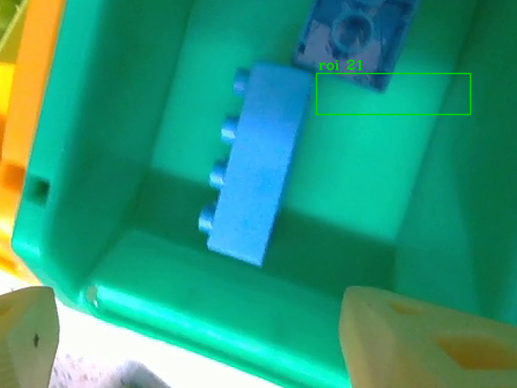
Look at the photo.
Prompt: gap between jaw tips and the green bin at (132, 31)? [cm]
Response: 7.6

